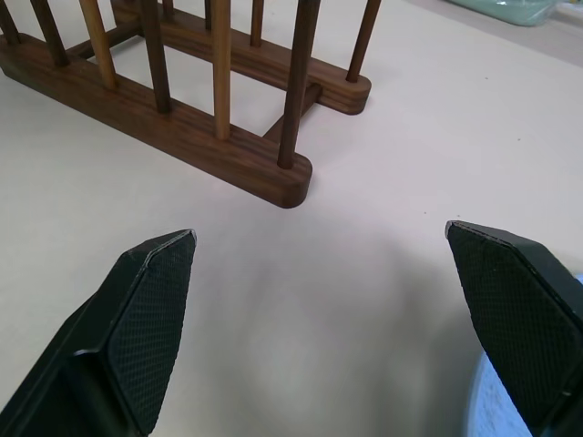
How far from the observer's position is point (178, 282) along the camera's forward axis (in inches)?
3.48

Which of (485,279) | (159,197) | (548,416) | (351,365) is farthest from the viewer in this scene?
(159,197)

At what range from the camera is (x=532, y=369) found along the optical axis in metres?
0.067

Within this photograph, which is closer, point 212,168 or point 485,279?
point 485,279

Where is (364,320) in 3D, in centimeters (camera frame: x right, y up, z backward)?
(3.2, -4.2, -14.8)

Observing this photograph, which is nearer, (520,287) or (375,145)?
(520,287)

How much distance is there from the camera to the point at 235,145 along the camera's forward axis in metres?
0.184

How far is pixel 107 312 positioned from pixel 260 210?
0.399 feet

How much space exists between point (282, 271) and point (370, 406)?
6.2cm

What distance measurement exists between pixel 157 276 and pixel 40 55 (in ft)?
0.708

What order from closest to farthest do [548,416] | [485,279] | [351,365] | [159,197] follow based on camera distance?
1. [548,416]
2. [485,279]
3. [351,365]
4. [159,197]

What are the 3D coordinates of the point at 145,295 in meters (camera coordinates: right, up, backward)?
(-0.027, -0.015, -0.069)

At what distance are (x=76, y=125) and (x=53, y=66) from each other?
1.56 inches

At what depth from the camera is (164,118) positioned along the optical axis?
7.48 inches

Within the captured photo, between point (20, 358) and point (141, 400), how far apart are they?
0.089m

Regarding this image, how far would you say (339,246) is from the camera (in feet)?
0.561

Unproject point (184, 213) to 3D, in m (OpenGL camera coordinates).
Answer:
(-0.049, 0.002, -0.173)

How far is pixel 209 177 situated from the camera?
0.190m

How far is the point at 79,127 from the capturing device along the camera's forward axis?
0.669ft

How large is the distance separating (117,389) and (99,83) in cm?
19.4

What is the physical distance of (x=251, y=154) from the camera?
0.595ft

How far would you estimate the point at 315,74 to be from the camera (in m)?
0.240
